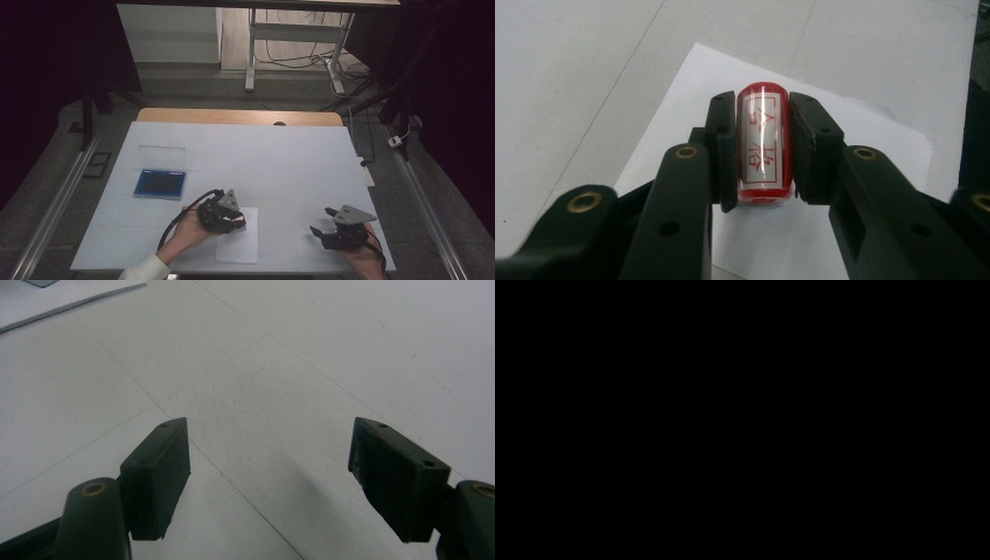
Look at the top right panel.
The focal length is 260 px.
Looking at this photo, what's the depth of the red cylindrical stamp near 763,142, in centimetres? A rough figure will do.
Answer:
10 cm.
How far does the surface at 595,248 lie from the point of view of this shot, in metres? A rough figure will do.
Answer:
0.05 m.
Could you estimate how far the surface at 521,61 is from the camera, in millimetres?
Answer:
150 mm.
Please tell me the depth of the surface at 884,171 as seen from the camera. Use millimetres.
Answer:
71 mm.
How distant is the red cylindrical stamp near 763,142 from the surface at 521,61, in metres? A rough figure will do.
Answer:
0.15 m.
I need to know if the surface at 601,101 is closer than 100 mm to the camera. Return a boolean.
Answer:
False
